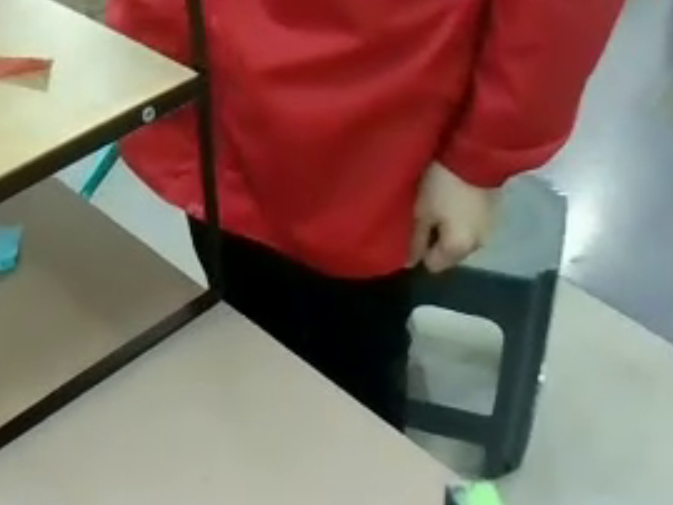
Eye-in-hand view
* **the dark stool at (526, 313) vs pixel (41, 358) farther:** The dark stool at (526, 313)
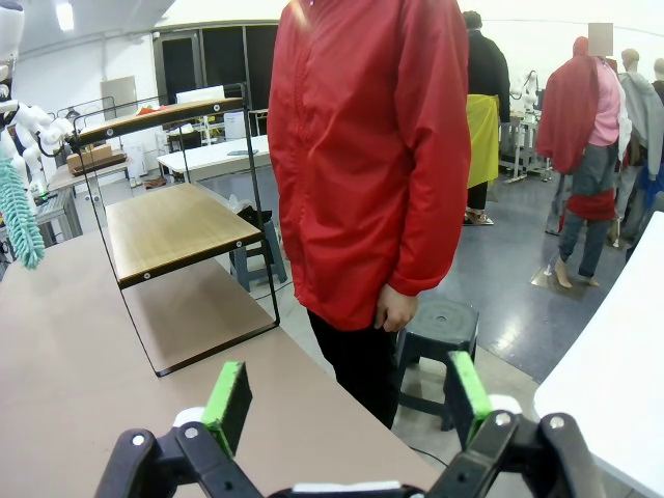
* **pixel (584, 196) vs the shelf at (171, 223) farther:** Pixel (584, 196)
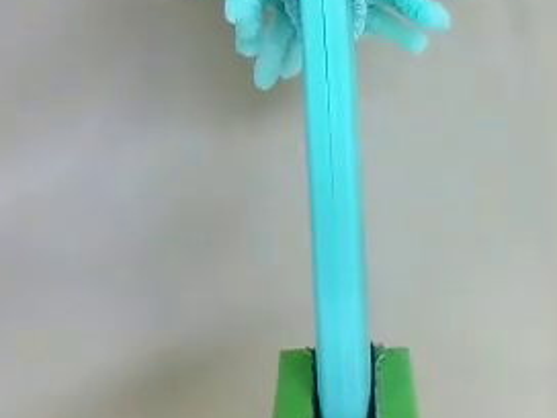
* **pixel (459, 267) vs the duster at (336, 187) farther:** Pixel (459, 267)
